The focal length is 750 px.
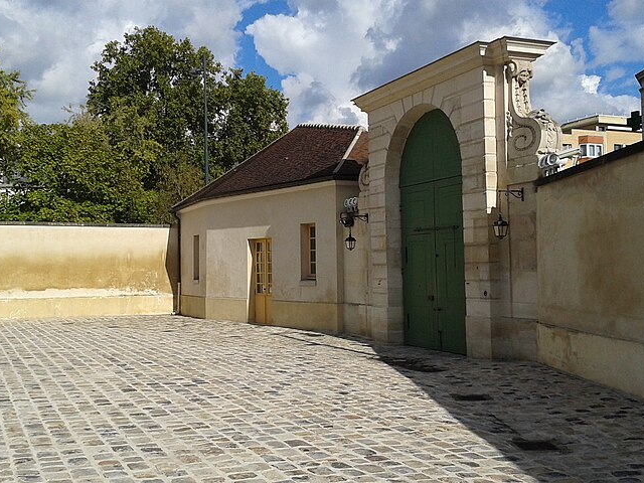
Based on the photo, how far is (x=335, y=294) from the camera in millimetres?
16881

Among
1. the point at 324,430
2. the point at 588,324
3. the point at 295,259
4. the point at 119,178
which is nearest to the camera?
the point at 324,430

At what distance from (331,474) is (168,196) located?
30.1 metres

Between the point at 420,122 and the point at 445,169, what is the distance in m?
1.27

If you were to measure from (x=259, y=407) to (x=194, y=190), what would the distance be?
89.6 feet

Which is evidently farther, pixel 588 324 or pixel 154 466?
pixel 588 324

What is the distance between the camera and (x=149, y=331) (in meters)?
18.4

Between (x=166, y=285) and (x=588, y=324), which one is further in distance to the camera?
(x=166, y=285)

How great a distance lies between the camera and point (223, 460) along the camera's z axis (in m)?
6.15

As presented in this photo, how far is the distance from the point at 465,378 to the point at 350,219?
6.31m

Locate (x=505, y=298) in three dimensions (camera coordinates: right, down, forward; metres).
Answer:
(2.97, 0.92, 12.08)

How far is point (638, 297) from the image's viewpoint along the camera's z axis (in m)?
8.55

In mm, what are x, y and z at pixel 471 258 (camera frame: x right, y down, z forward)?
(2477, 275, 12398)

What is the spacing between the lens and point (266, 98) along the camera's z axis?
41833mm

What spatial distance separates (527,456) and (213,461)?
260 cm

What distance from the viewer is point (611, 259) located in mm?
9250

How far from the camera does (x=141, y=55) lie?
132ft

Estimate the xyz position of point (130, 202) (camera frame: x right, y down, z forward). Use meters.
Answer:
(-8.34, -1.68, 32.29)

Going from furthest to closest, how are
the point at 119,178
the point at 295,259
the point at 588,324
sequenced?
the point at 119,178 > the point at 295,259 > the point at 588,324

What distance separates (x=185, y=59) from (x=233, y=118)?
173 inches

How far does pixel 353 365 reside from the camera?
11798 millimetres

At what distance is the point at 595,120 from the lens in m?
65.4

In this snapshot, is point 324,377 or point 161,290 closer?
point 324,377
